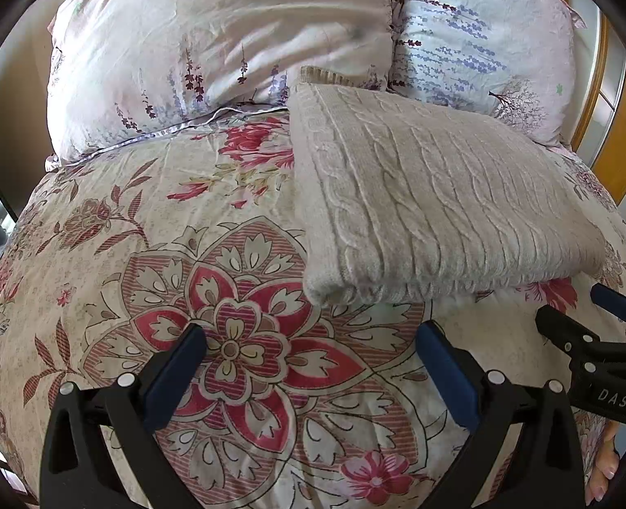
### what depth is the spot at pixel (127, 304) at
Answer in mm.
115 millimetres

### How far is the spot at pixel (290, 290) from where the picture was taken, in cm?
12.3 centimetres

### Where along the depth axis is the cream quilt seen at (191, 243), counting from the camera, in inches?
5.6 inches

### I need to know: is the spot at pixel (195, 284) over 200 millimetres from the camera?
No

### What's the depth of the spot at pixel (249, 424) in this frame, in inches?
3.3 inches

